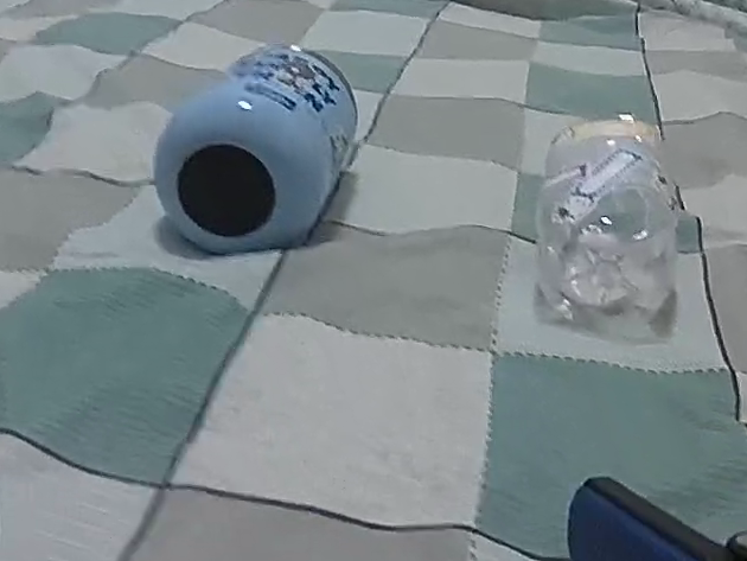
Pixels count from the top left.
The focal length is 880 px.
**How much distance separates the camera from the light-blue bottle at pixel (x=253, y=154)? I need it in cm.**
Roughly 38.2 centimeters

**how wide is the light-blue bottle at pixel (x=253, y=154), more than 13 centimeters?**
No

